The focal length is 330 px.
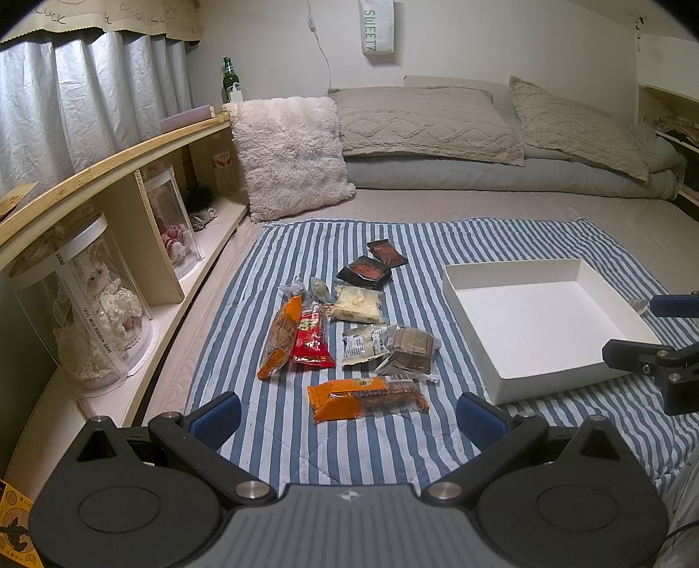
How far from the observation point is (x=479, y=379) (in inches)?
15.90

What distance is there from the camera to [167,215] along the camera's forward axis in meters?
0.572

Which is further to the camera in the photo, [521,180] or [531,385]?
[521,180]

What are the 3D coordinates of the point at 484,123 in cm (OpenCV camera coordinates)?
(50.6, -72.5, 97.4)

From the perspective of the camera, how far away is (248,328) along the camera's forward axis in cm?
49.2

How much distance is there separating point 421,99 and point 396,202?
1.690 feet

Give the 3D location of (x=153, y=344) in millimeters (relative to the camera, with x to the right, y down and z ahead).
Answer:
(-312, 41, 456)

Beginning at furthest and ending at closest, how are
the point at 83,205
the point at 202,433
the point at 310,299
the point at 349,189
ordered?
the point at 349,189 → the point at 310,299 → the point at 83,205 → the point at 202,433

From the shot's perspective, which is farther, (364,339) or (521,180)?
(521,180)

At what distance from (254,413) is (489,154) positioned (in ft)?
3.696

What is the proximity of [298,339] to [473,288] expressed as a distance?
334 millimetres

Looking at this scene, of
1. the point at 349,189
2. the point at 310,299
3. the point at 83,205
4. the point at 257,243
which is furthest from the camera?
the point at 349,189

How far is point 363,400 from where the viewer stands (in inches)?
14.38

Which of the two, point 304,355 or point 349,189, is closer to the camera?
point 304,355

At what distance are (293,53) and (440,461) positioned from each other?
148.8 cm

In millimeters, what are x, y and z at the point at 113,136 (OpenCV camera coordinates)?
(-641, -498, 611)

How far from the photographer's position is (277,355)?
0.410m

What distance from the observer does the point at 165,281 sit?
503mm

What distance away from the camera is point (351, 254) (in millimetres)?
676

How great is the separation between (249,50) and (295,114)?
668 mm

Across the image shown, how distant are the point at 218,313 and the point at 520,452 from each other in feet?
1.765

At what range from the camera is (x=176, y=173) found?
89.7 cm

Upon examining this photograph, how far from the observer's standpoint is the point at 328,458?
333 millimetres
